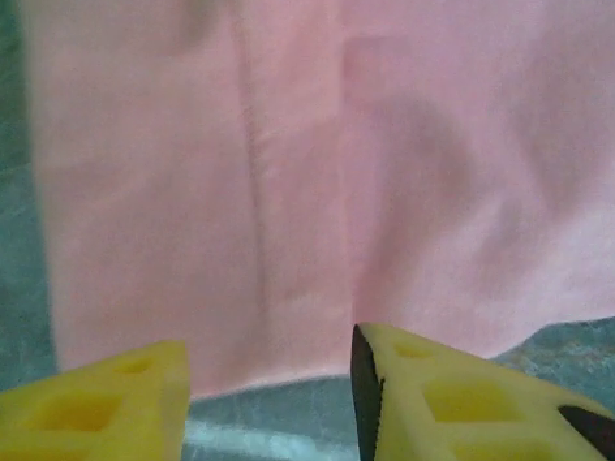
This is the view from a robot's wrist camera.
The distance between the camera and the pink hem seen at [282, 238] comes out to 5 in.
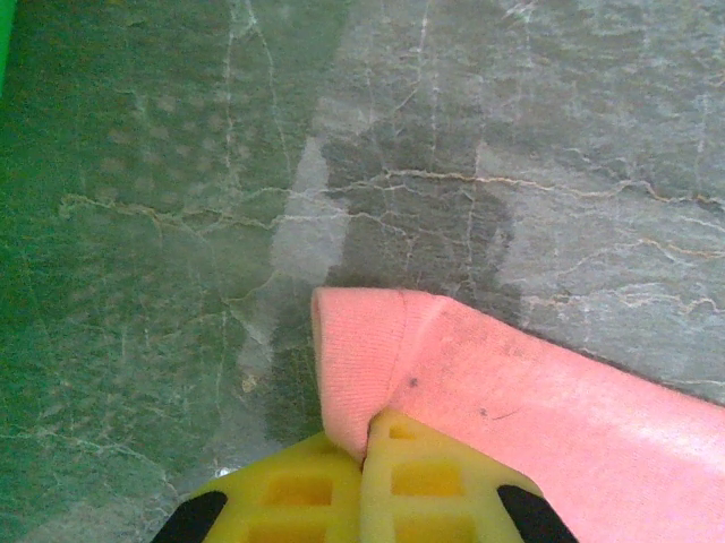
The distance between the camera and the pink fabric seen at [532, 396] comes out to 3 in.
